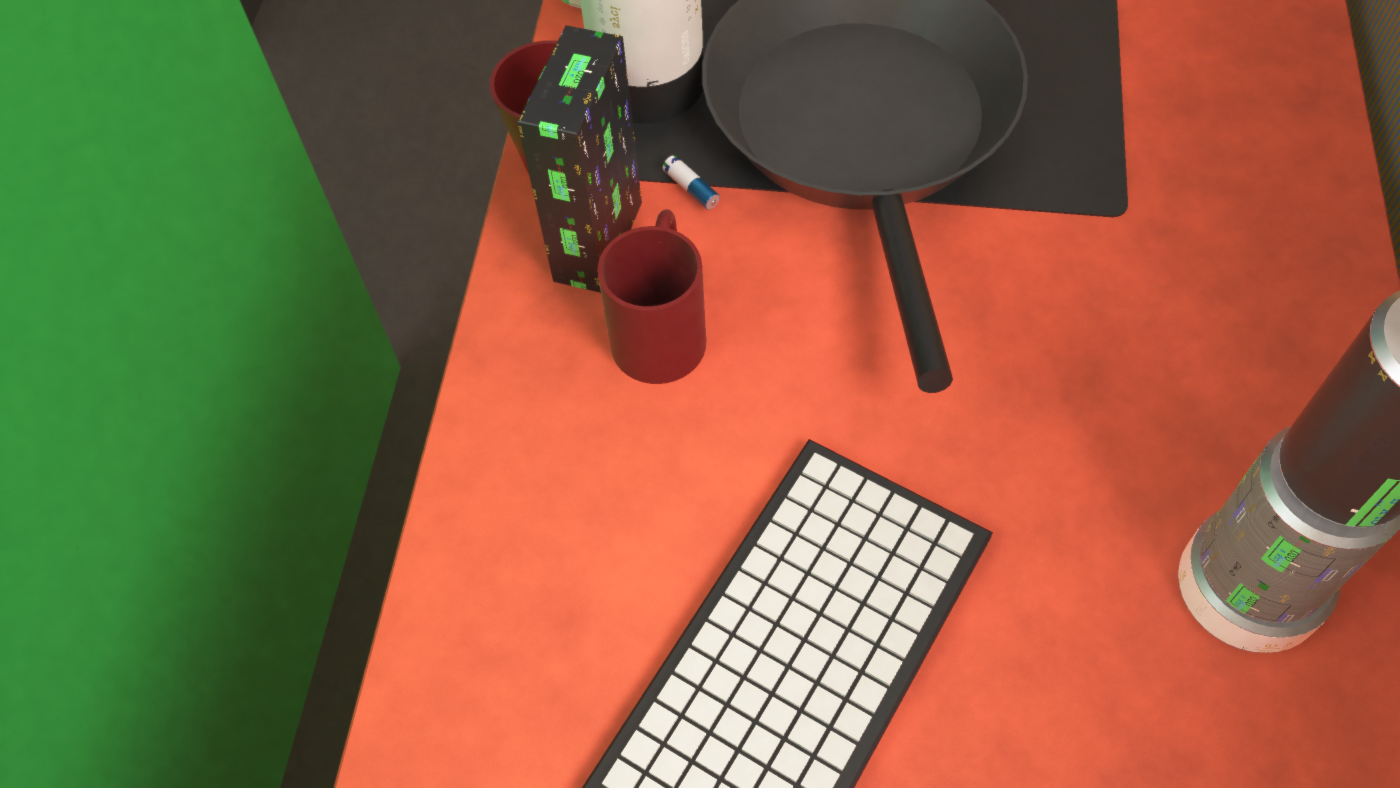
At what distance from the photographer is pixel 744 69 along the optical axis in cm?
100.3

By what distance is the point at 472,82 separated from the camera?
213.5cm

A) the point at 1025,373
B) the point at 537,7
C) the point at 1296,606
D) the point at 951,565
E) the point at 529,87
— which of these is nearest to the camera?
the point at 1296,606

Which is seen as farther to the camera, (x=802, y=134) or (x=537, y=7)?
(x=537, y=7)

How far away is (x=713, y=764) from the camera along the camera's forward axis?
720 mm

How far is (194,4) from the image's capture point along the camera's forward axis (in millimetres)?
1181

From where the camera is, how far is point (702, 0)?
1.06 metres

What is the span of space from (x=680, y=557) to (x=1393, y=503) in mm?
396

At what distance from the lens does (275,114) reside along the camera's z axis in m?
1.37

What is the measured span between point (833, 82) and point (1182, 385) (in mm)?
353

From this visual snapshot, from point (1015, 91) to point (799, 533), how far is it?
384 mm

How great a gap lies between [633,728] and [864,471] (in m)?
0.22

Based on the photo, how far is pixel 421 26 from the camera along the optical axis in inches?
86.91

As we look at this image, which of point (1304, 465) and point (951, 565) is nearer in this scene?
point (1304, 465)

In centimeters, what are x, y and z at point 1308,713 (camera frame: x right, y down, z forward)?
(35.1, 18.4, 74.0)

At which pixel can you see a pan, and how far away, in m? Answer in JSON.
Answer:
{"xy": [869, 115], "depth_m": 0.981}

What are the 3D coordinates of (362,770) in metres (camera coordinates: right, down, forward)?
(-0.195, 0.218, 0.742)

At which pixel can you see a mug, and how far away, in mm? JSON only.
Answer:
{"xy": [654, 281], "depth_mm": 876}

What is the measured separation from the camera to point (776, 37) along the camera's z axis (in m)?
1.02
